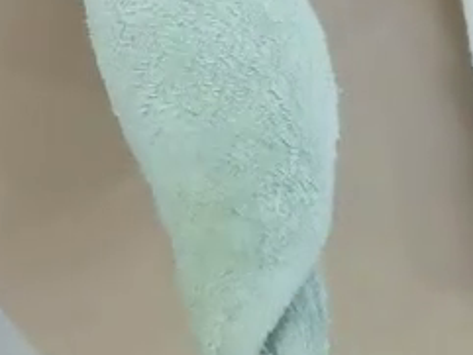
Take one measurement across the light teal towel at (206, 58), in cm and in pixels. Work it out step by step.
True size: about 5.5 cm
Endpoints: (108, 93), (316, 21)
Size in pixels = sqrt((316 - 108)^2 + (93 - 21)^2) = 220 px
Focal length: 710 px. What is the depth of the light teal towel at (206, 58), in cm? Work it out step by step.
Depth = focal length * true size / size in pixels = 710 * 5.5 / 220 = 17.8 cm
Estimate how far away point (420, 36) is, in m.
0.316
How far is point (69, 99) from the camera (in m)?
0.310
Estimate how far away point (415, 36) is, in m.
0.315
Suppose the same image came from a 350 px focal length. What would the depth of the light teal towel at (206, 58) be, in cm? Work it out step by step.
Depth = focal length * true size / size in pixels = 350 * 5.5 / 220 = 8.8 cm
